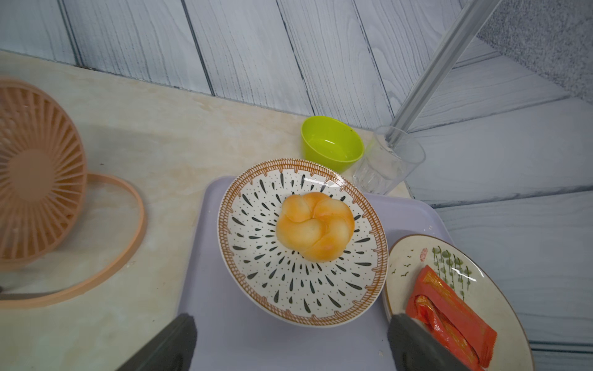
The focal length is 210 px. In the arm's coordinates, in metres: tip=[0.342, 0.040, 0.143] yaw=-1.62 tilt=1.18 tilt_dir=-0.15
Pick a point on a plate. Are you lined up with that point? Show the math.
Plate: at (311, 294)
Going straight down, the gripper lands at: (262, 351)
Offset right in the picture: about 0.046 m
Offset up in the picture: about 0.047 m
Picture right, in the arm's axes = (cos(yaw), sin(yaw)) = (cos(-1.62), sin(-1.62)) = (-0.049, -0.999)
Picture up, in the arm's axes = (-sin(yaw), cos(yaw)) = (0.999, -0.049)
Move = offset right * picture right + offset up * picture up = 0.046 * (-0.049, -0.999) + 0.047 * (0.999, -0.049) = (0.045, -0.048) m
Target = tip + move = (0.342, 0.040) + (0.045, -0.048) = (0.387, -0.008) m
Length of the move = sqrt(0.045^2 + (-0.048)^2) = 0.066 m
Lined up (within 0.02 m)? 0.066 >= 0.02, so no
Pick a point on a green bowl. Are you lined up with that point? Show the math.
Green bowl: at (332, 143)
Going straight down, the gripper lands at: (262, 351)
Offset right in the picture: about 0.099 m
Offset up in the picture: about 0.308 m
Picture right, in the arm's axes = (cos(yaw), sin(yaw)) = (cos(-1.62), sin(-1.62)) = (-0.049, -0.999)
Picture up, in the arm's axes = (-sin(yaw), cos(yaw)) = (0.999, -0.049)
Move = offset right * picture right + offset up * picture up = 0.099 * (-0.049, -0.999) + 0.308 * (0.999, -0.049) = (0.303, -0.114) m
Target = tip + move = (0.342, 0.040) + (0.303, -0.114) = (0.645, -0.074) m
Length of the move = sqrt(0.303^2 + (-0.114)^2) = 0.324 m
Lined up (within 0.02 m)? 0.324 >= 0.02, so no
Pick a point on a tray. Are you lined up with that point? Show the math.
Tray: at (244, 339)
Going straight down, the gripper lands at: (262, 351)
Offset right in the picture: about -0.018 m
Offset up in the picture: about 0.008 m
Picture right, in the arm's axes = (cos(yaw), sin(yaw)) = (cos(-1.62), sin(-1.62)) = (-0.049, -0.999)
Picture up, in the arm's axes = (-sin(yaw), cos(yaw)) = (0.999, -0.049)
Move = offset right * picture right + offset up * picture up = -0.018 * (-0.049, -0.999) + 0.008 * (0.999, -0.049) = (0.009, 0.018) m
Target = tip + move = (0.342, 0.040) + (0.009, 0.018) = (0.351, 0.058) m
Length of the move = sqrt(0.009^2 + 0.018^2) = 0.02012 m
Lined up (within 0.02 m)? 0.02012 >= 0.02, so no
